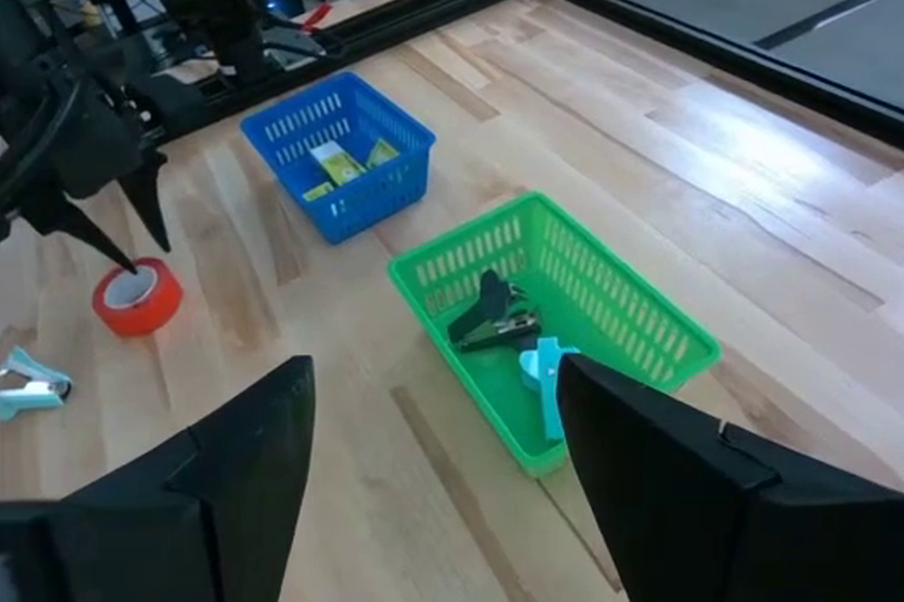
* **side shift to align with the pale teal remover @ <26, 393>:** 267 mm to the left
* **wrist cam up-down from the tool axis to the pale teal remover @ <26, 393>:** 145 mm down
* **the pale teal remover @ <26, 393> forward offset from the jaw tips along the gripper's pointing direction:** 237 mm
